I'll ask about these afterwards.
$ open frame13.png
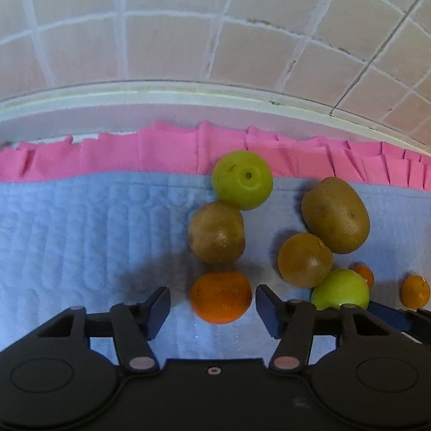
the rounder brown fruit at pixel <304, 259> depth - 167 millimetres
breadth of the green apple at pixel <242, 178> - 44 millimetres
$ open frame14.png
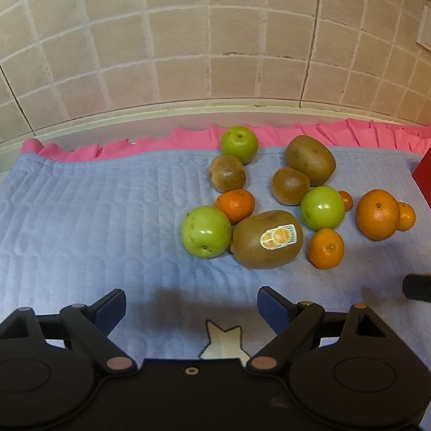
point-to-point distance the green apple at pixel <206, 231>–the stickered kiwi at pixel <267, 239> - 50 millimetres
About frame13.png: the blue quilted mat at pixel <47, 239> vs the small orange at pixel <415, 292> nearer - the blue quilted mat
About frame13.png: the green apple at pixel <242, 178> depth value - 164 millimetres
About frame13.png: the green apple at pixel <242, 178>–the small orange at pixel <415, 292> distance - 221 millimetres
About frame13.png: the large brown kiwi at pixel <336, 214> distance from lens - 176 millimetres
